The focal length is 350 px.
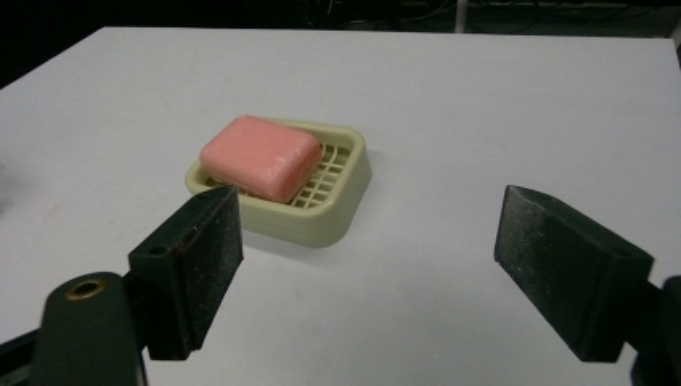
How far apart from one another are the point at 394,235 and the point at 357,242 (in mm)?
24

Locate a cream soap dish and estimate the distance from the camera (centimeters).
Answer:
[341,206], 22.3 centimeters

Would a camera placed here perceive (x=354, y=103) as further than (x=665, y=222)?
Yes

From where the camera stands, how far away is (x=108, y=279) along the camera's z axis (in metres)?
0.064

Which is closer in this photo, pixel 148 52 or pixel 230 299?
pixel 230 299

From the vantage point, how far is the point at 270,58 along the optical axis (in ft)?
1.376

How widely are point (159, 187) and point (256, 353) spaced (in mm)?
179

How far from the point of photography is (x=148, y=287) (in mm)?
65

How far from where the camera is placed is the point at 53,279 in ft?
0.837

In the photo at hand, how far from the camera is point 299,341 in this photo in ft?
0.637

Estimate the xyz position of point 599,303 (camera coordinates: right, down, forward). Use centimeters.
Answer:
(5.0, 2.1, 6.7)

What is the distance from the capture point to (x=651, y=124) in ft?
0.826

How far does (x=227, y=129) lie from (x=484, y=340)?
8.51 inches

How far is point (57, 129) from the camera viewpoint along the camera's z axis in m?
0.404

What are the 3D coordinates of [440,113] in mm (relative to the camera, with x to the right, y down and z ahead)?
(87, -68, 299)

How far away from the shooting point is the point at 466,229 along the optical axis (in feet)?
0.729

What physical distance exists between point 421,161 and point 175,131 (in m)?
0.249

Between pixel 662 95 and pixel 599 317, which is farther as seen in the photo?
pixel 662 95
